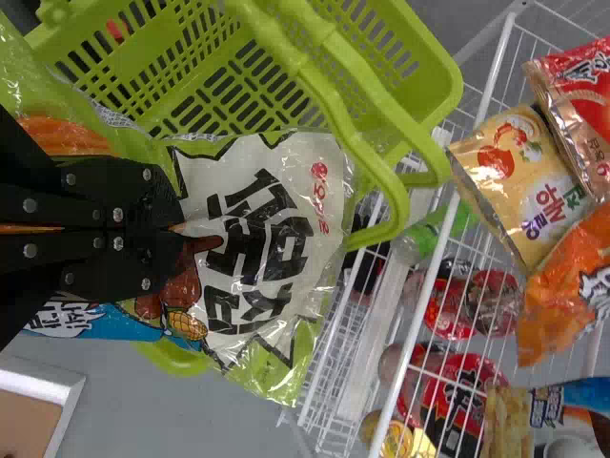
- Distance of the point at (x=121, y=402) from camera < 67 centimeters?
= no
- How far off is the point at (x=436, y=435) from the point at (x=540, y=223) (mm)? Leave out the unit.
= 300
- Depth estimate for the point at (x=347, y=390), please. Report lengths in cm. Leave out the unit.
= 66.8
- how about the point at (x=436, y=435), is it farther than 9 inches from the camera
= yes
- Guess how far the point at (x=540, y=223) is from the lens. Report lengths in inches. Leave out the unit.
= 16.9
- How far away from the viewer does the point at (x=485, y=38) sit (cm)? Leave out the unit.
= 55.1
